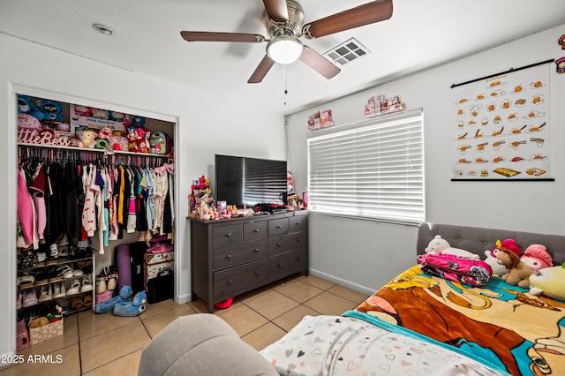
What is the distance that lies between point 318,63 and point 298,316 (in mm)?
2323

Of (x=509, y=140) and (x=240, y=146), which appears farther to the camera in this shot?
(x=240, y=146)

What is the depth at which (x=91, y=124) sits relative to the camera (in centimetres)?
256

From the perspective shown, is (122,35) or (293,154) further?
(293,154)

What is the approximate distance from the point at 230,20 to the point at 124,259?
107 inches

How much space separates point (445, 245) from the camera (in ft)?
6.60

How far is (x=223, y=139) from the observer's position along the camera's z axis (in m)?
3.00

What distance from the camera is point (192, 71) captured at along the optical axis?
232 centimetres

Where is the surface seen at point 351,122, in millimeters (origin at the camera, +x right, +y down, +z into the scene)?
(881, -836, 2922)

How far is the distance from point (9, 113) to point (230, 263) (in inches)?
86.7

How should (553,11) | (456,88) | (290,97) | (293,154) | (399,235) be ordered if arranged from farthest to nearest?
(293,154) → (290,97) → (399,235) → (456,88) → (553,11)

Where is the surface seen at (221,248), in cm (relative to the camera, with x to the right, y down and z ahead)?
(-65, 64, 244)

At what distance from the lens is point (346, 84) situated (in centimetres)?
263

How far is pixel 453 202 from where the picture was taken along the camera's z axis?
2.18 m

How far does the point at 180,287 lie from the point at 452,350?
2.58m

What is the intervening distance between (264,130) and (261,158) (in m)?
0.46

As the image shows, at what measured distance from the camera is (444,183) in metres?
2.23

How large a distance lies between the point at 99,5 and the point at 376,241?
313 cm

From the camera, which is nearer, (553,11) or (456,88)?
(553,11)

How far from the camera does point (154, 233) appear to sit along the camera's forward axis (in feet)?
8.92

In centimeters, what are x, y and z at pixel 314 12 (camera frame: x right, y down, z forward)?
(22, -118, 155)

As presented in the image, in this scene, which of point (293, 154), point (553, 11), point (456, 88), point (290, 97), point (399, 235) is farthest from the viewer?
point (293, 154)

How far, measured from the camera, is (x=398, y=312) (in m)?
1.23
